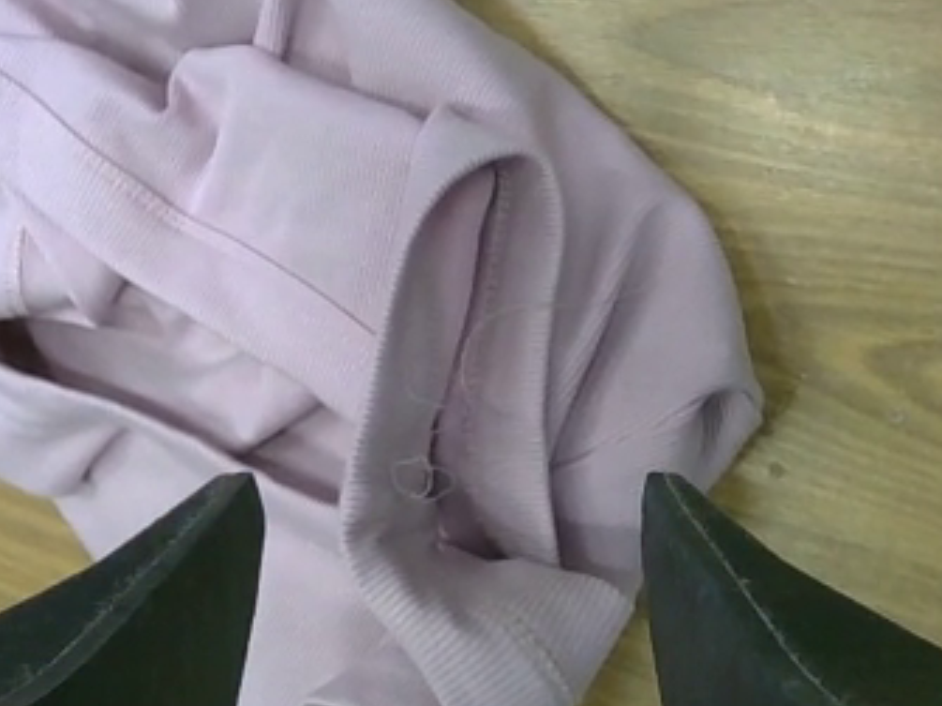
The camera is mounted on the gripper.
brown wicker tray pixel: Not in the image
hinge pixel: Not visible
